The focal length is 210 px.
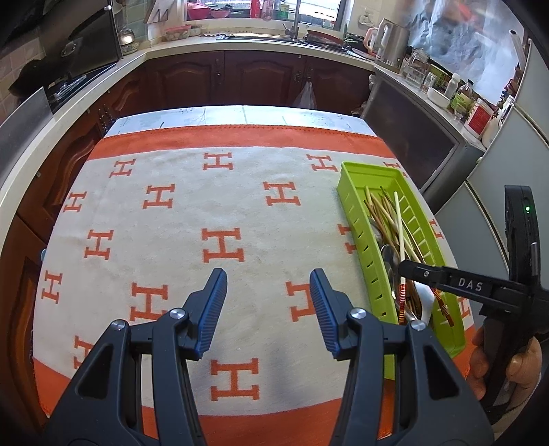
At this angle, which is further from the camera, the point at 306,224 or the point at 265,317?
the point at 306,224

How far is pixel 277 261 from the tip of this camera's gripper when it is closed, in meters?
0.104

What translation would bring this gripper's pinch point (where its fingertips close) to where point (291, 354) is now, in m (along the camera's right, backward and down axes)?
(0.022, -0.043, 0.101)

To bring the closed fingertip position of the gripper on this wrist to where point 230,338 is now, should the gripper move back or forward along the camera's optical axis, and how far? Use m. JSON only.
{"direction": "forward", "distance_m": 0.047}

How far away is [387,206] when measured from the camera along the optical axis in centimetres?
29.3

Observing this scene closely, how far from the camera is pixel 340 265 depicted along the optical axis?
23.8 cm

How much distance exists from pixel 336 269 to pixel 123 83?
2.683 ft

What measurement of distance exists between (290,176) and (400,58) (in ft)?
3.624

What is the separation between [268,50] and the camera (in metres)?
0.689

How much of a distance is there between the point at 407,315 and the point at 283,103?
0.990 meters

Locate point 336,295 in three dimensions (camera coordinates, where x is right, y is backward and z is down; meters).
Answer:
(0.032, -0.090, 0.037)

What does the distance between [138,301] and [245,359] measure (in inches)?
5.01

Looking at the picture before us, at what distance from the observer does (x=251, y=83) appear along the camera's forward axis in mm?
812

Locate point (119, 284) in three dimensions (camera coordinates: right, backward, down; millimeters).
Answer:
(-170, -188, 79)

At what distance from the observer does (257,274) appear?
222 millimetres

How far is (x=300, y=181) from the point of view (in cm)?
31.2

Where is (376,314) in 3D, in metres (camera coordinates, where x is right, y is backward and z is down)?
(0.119, -0.192, 0.109)

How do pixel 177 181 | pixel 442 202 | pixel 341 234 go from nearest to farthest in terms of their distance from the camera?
pixel 341 234 → pixel 177 181 → pixel 442 202

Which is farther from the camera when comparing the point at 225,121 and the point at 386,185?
the point at 225,121

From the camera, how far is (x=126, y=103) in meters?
0.555

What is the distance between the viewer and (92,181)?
0.877ft

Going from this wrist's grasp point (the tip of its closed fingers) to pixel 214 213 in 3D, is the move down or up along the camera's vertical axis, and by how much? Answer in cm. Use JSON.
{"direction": "up", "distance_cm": 3.7}

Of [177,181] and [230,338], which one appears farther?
[177,181]

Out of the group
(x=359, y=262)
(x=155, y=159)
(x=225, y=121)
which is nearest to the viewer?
(x=359, y=262)

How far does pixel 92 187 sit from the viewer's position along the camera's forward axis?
0.260 m

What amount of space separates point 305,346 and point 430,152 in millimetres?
773

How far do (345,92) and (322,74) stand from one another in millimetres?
167
